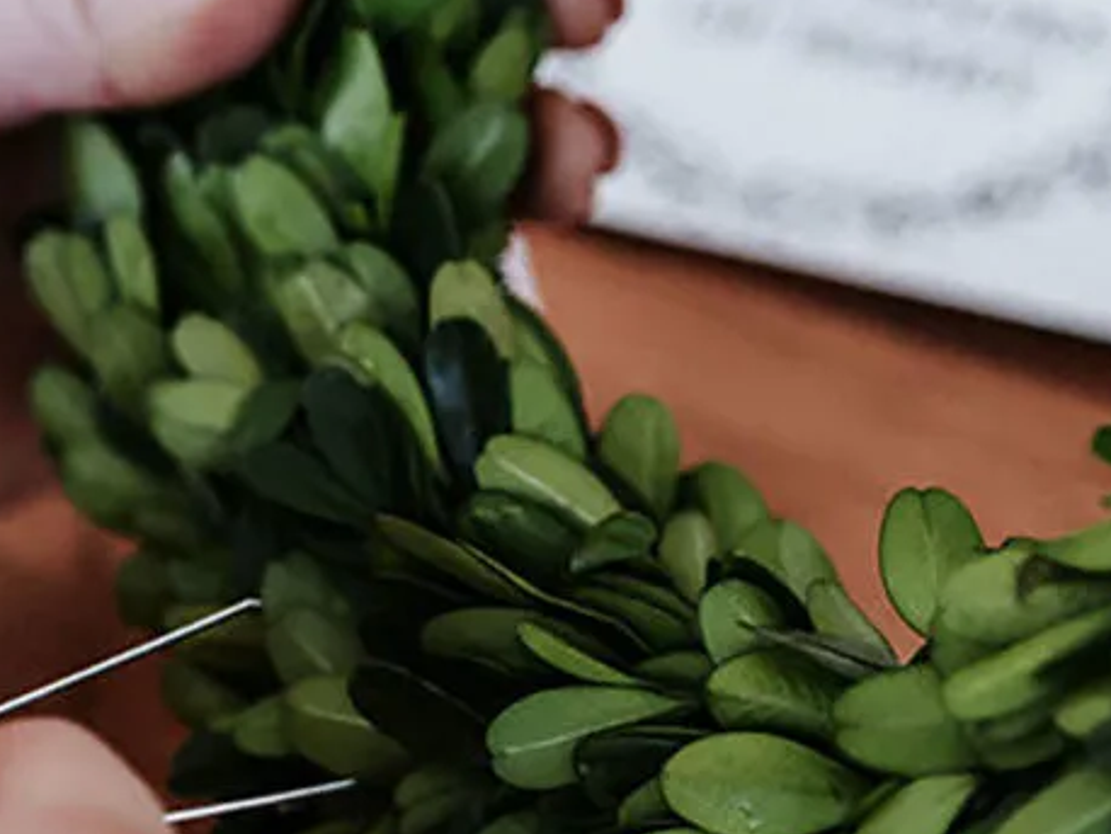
Q: If I'm looking through this camera, how far away is the green boxwood leaf at (760, 789)? (Unit: inches) Roughly is fine. Reply in plain English.
A: Seen from the camera, the green boxwood leaf at (760, 789) lies at a depth of 16 in.
